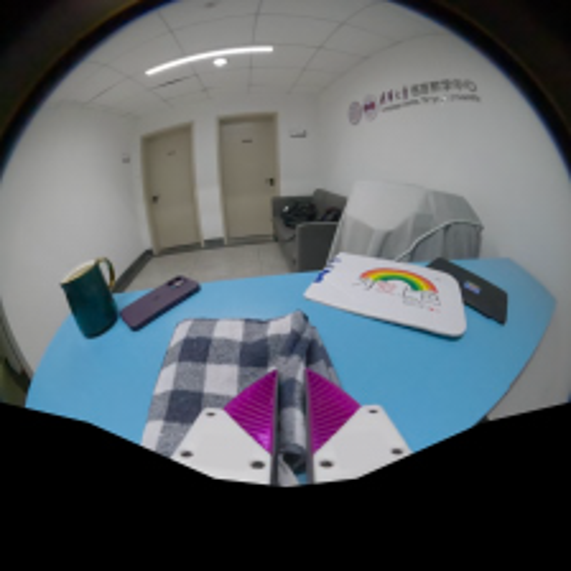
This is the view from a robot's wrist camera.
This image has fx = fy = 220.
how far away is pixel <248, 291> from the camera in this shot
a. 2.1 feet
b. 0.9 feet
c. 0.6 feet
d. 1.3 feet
d.
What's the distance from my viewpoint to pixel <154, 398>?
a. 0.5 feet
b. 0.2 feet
a.
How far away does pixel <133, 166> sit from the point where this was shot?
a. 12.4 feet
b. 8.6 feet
b.
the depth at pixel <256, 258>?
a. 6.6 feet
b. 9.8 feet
b.
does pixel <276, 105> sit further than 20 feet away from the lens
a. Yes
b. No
b.
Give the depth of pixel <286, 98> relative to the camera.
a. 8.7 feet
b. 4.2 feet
a.
